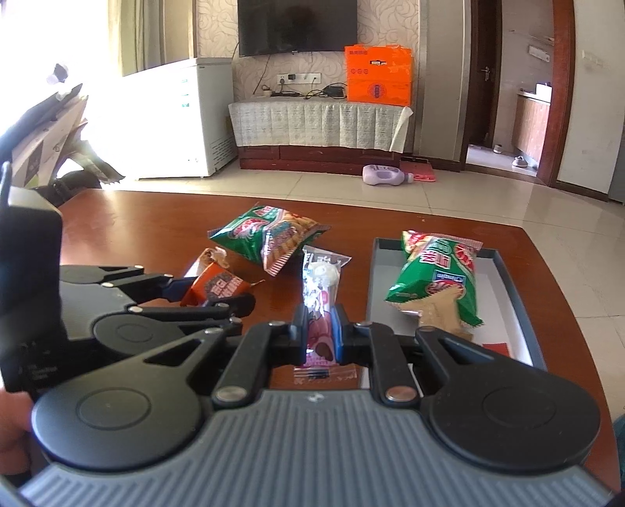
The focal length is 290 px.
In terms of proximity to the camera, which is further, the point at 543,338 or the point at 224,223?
the point at 224,223

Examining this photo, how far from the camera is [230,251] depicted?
0.42 meters

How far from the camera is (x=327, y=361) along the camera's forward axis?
0.366 feet

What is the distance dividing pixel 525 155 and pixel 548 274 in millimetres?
3189

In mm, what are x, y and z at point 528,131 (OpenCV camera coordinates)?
(2378, -1201, 2459)

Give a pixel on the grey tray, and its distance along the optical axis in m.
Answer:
(497,304), 0.306 m

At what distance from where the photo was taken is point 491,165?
7.819 ft

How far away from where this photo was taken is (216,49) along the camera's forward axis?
1973mm

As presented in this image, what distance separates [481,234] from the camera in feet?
1.48

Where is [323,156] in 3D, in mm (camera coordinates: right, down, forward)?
(33, -557, 1945)

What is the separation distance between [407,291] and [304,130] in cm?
176.9

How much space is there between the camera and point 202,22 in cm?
182.9

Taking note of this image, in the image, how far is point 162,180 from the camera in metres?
2.02

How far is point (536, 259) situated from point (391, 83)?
5.054ft

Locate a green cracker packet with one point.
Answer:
[437,273]

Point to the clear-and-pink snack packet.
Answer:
(320, 307)

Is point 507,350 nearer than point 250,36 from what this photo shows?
Yes

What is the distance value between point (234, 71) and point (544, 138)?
2887mm

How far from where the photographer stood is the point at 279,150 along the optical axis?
6.504ft

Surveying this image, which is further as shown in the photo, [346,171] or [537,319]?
[346,171]
